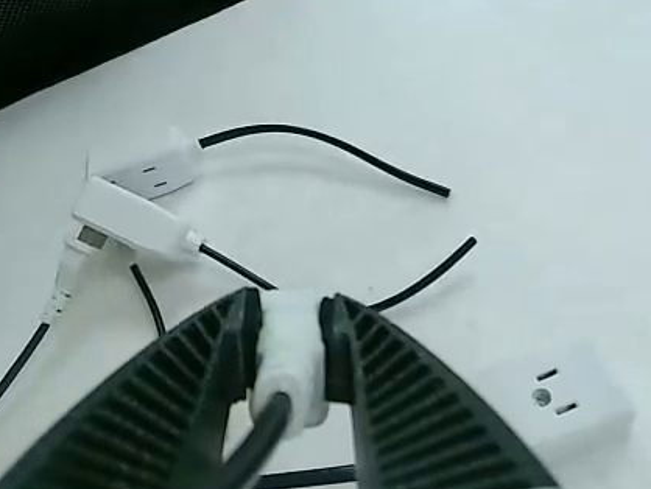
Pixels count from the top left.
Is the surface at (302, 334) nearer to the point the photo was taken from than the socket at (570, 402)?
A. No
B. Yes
B
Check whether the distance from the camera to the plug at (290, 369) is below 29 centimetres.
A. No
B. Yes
B
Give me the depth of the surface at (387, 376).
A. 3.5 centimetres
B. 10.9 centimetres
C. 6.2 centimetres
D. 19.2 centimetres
B
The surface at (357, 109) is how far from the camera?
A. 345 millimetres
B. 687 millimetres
A
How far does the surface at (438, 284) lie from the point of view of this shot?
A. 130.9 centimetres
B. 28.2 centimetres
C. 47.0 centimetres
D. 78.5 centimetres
B
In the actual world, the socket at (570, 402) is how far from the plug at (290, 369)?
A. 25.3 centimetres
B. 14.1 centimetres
B
